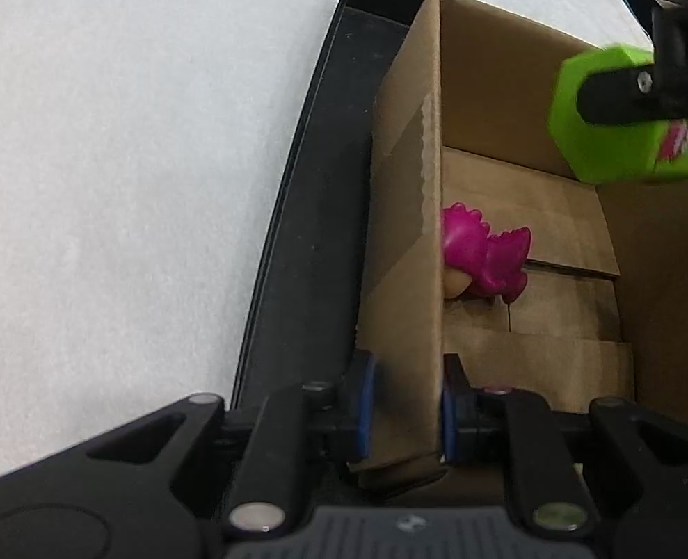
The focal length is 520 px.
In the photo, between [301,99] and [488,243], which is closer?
[488,243]

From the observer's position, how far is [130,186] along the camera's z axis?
0.766 feet

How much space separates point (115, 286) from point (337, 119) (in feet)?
0.491

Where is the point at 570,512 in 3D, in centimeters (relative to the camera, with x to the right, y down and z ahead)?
(2.9, 3.2, 5.9)

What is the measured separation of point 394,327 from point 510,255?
10.0cm

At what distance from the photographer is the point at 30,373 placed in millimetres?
189

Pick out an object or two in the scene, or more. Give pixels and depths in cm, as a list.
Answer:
- cardboard box (681, 301): 21.2 cm
- pink toy (485, 252): 22.4 cm
- black tray (305, 195): 25.6 cm

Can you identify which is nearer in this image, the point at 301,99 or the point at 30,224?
the point at 30,224

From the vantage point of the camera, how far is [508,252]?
22.5 cm

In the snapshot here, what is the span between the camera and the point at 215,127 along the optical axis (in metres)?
0.259

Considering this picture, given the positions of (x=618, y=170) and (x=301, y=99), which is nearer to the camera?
(x=618, y=170)

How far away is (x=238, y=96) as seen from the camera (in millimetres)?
270

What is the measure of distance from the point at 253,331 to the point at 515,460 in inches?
6.15

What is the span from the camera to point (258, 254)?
23.9cm

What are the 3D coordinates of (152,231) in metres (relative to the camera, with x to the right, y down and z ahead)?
(-0.089, -0.021, 0.229)

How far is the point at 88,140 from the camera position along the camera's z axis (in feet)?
0.771

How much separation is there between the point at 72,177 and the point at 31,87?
6.9cm

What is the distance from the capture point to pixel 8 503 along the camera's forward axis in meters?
0.059
